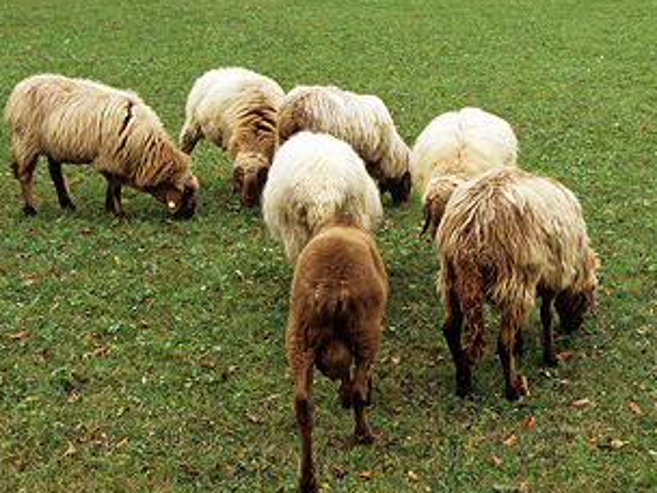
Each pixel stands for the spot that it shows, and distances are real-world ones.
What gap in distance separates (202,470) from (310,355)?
1267 millimetres

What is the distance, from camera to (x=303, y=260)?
646 centimetres

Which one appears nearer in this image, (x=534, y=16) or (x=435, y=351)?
(x=435, y=351)

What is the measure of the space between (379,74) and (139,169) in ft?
29.4

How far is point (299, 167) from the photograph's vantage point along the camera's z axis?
28.2 feet

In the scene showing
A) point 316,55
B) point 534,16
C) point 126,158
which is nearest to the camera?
point 126,158

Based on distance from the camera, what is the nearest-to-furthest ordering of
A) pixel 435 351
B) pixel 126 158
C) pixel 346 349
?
pixel 346 349 < pixel 435 351 < pixel 126 158

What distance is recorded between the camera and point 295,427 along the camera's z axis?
7040 millimetres

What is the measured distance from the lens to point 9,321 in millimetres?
8968

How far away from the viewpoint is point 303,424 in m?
6.06

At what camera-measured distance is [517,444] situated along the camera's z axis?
21.6ft

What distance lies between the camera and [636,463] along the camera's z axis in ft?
20.4

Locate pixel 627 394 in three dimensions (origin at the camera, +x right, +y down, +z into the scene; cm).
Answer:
(255, 128, 708)

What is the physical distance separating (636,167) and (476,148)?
4.82 metres

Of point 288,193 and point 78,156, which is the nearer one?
point 288,193

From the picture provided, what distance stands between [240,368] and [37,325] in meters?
2.17

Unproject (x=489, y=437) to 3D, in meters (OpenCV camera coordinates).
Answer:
(1.27, 1.50, 6.69)

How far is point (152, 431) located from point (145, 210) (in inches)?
210

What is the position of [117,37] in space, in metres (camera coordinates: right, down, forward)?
(-5.23, -5.35, 23.03)

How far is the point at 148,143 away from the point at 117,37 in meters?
12.9

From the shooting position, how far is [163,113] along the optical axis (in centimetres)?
1640

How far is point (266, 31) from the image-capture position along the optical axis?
23900mm
